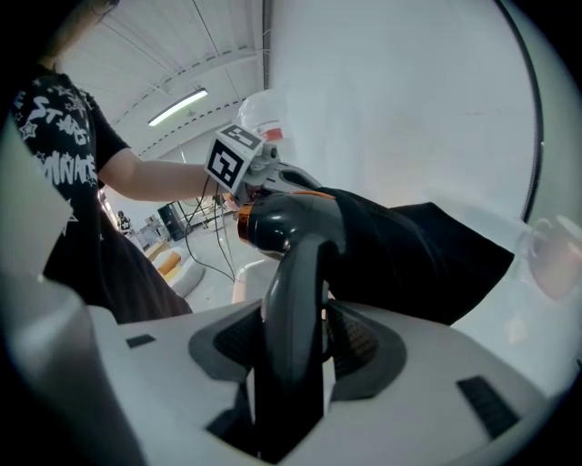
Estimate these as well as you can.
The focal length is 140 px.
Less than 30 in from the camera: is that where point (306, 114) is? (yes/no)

no

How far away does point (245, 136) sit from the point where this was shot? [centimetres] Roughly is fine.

~17 cm

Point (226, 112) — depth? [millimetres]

~2698 mm

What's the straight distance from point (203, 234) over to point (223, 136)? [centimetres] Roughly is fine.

~336 cm

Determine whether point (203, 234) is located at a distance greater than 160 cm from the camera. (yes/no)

yes

